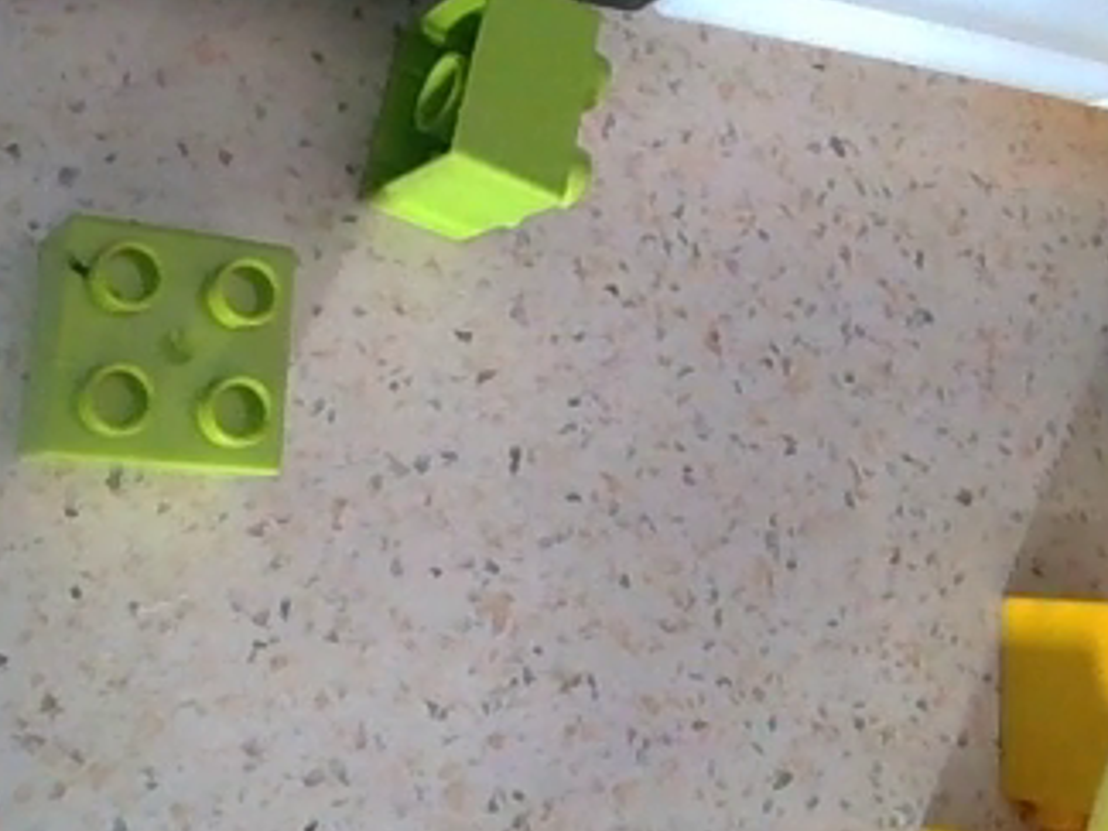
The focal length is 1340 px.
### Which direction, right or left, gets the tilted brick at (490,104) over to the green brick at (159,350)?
left

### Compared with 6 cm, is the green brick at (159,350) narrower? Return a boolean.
true

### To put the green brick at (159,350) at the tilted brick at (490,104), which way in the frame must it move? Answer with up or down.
up

